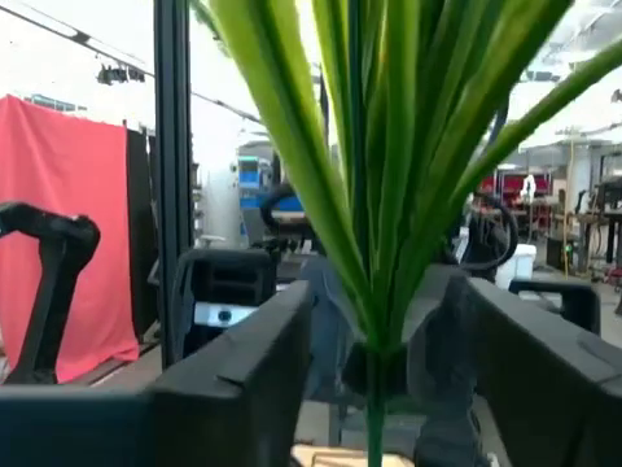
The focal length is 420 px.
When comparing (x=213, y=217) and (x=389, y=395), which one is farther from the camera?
(x=213, y=217)

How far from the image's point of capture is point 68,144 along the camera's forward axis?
284.9cm

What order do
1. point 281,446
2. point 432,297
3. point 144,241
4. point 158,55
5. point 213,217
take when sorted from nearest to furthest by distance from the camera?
1. point 281,446
2. point 432,297
3. point 158,55
4. point 144,241
5. point 213,217

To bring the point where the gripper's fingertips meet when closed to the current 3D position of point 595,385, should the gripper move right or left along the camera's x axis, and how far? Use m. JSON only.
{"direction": "right", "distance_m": 0.021}

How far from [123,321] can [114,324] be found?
9.1 centimetres

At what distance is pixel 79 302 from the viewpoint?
2918 millimetres

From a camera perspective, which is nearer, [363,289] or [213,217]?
[363,289]

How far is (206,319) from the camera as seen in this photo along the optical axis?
191 mm

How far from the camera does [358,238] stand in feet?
0.34

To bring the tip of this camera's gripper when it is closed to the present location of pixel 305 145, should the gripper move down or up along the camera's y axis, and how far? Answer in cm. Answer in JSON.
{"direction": "up", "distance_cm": 3.6}

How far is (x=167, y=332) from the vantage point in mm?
561

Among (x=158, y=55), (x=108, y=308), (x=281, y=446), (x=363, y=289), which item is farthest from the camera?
(x=108, y=308)

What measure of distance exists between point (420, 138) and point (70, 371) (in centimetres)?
330.7

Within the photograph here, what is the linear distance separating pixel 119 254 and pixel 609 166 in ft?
16.39

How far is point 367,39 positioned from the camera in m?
0.09

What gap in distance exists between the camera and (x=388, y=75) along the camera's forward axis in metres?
0.09

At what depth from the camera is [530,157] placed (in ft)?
15.95

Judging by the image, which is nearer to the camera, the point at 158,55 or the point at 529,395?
the point at 529,395

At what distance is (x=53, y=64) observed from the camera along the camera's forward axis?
3.50 metres

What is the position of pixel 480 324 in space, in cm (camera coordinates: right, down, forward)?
(3.8, 2.0, 9.2)

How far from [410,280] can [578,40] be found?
5.61 m

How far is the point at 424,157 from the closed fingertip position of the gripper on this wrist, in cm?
3.8

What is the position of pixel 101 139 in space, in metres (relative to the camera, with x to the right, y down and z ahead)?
(-1.501, -0.678, 3.119)

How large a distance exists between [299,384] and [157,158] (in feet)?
1.63

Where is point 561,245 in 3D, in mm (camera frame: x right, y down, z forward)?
(2949, 144, 4721)

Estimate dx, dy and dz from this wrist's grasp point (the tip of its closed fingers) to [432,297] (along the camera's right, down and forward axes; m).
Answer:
(0.025, 0.005, 0.040)

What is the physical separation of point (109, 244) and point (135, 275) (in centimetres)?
37.0
